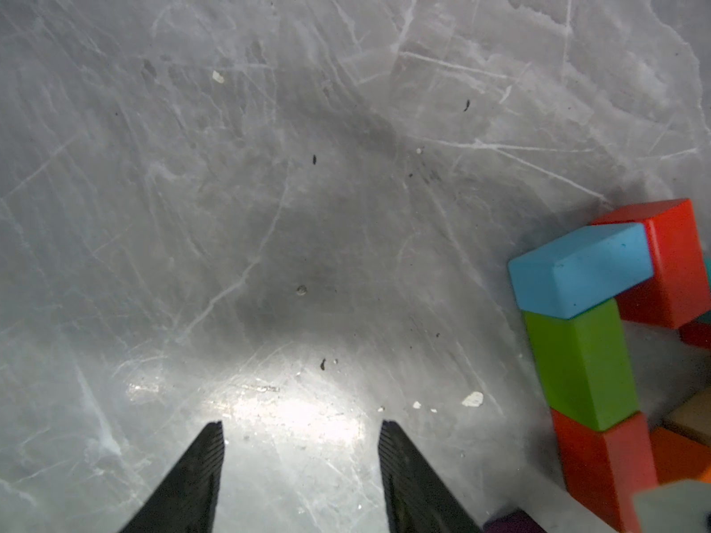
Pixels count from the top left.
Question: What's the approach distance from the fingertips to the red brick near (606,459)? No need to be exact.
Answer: 37 mm

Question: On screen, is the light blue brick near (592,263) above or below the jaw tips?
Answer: above

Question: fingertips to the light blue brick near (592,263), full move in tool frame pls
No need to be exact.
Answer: 141 mm to the right, 22 mm up, 72 mm forward

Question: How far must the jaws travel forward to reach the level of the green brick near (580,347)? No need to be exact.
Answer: 56 mm

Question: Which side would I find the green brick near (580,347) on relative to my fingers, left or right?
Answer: right

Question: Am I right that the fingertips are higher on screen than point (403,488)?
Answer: yes

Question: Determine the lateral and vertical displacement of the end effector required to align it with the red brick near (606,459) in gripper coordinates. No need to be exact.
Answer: 159 mm to the right, 71 mm down

